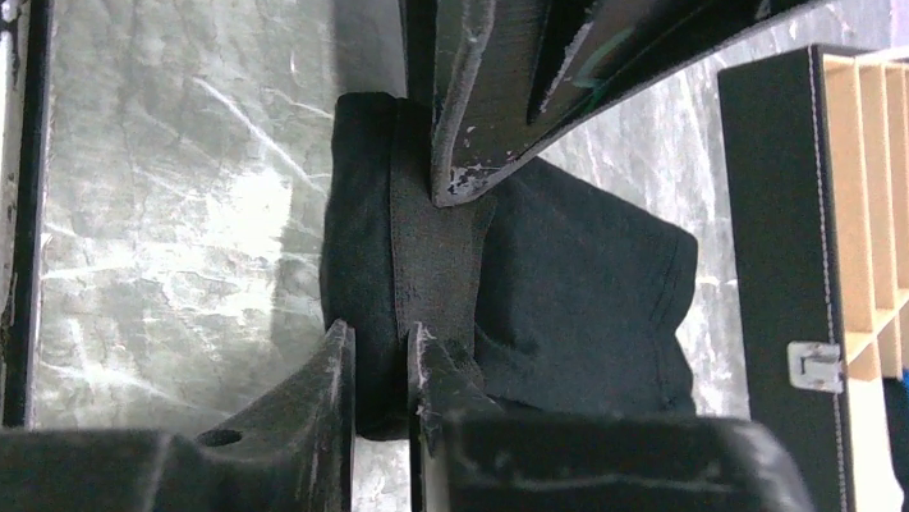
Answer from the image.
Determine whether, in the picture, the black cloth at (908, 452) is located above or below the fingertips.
In the picture, the black cloth at (908, 452) is below the fingertips.
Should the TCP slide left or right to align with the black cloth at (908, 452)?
Looks like right.
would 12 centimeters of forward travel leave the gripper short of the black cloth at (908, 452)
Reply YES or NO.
NO.
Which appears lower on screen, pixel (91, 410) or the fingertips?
Pixel (91, 410) is lower in the shot.
